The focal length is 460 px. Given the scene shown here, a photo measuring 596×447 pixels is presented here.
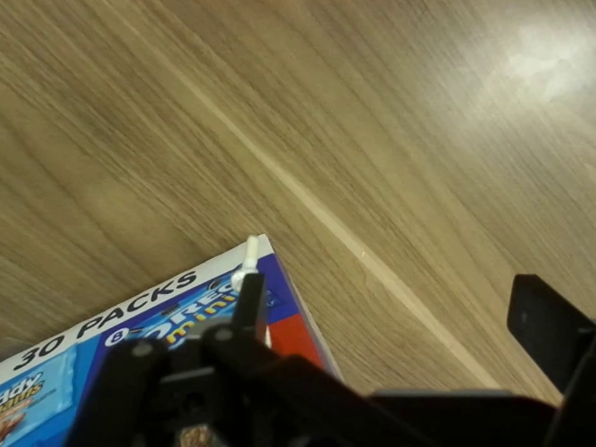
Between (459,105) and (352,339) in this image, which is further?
(352,339)

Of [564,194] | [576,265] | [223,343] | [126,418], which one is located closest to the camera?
[126,418]

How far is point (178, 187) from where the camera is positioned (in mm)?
306

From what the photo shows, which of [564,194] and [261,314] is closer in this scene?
[261,314]

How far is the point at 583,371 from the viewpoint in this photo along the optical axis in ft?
0.303

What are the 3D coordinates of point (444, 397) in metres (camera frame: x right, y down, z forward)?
(0.031, 0.036, 0.095)

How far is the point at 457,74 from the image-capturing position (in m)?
0.309

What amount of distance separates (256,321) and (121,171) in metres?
0.208

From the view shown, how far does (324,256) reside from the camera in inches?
13.53

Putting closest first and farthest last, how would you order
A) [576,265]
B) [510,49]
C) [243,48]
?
[243,48] < [510,49] < [576,265]

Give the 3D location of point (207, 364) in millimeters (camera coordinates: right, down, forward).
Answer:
(-22, 34, 111)

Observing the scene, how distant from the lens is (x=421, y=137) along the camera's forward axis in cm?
32.1

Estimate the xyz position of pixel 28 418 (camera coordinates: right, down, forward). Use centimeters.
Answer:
(-14.4, 10.4, 24.4)

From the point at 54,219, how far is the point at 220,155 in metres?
0.116

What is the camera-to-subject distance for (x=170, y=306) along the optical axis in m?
0.286

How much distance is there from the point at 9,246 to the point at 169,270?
0.104m

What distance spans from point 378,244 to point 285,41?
6.30 inches

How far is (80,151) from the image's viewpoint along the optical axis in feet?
0.943

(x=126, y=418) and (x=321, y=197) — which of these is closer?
(x=126, y=418)

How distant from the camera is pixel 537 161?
1.127ft

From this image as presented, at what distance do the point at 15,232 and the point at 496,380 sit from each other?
0.415 metres

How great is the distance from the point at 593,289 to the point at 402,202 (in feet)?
0.684

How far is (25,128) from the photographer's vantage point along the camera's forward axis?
10.92 inches
